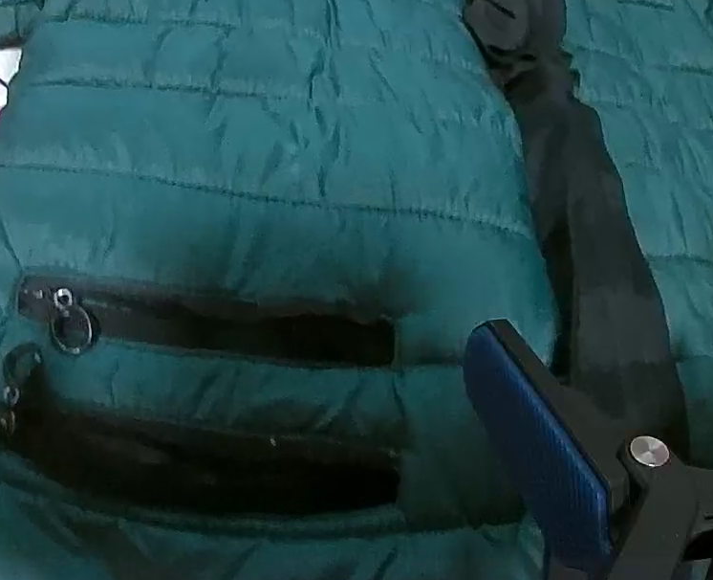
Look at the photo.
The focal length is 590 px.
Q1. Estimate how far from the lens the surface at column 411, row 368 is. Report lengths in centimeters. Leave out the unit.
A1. 17.3

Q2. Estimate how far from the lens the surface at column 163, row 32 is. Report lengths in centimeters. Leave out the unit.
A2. 21.7

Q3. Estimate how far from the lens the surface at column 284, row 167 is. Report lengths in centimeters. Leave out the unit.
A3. 19.7

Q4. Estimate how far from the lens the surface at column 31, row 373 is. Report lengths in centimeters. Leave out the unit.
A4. 14.6

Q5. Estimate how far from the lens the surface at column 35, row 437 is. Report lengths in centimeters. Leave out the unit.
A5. 13.9

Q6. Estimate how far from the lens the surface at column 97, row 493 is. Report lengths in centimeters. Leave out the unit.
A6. 13.7

